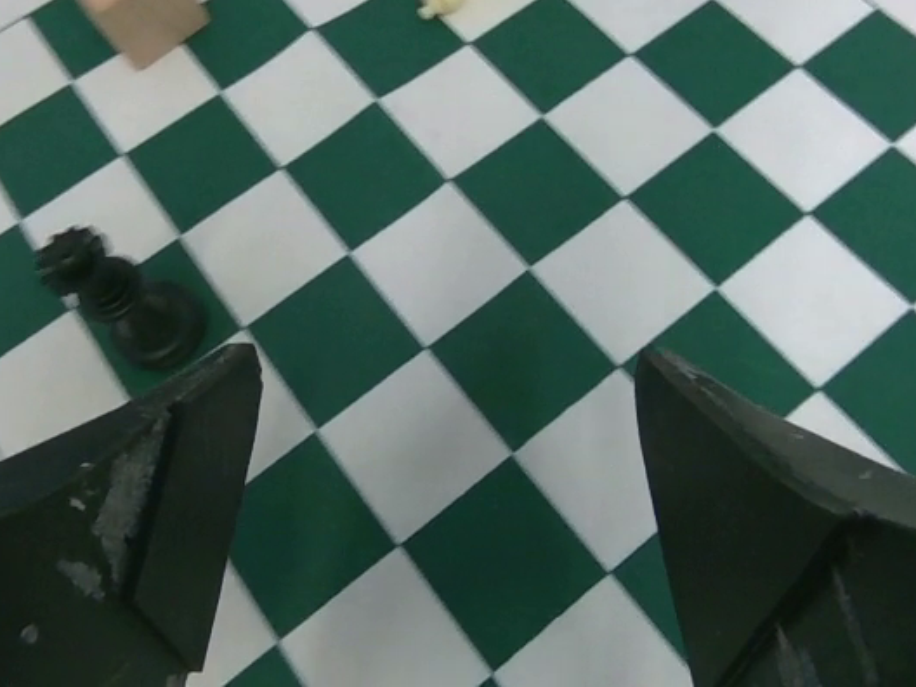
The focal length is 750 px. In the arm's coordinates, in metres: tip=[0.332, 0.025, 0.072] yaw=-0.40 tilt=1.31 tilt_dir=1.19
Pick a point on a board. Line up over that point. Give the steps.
Board: pixel (717, 153)
Going straight down, the gripper lands at: (452, 431)
Error right in the picture ≈ 0.079 m
Error up in the picture ≈ 0.082 m
Picture right, in the arm's axes = (cos(yaw), sin(yaw)) = (cos(-0.40), sin(-0.40)) = (0.921, -0.389)
Picture up, in the arm's axes = (-sin(yaw), cos(yaw)) = (0.389, 0.921)
Move = error right × picture right + error up × picture up = 0.079 × (0.921, -0.389) + 0.082 × (0.389, 0.921) = (0.105, 0.045) m
Target = tip + move = (0.332, 0.025) + (0.105, 0.045) = (0.437, 0.070) m
Distance to move = √(0.105² + 0.045²) = 0.114 m
Lined up before the move (within 0.02 m)? 0.114 ≥ 0.02, so no
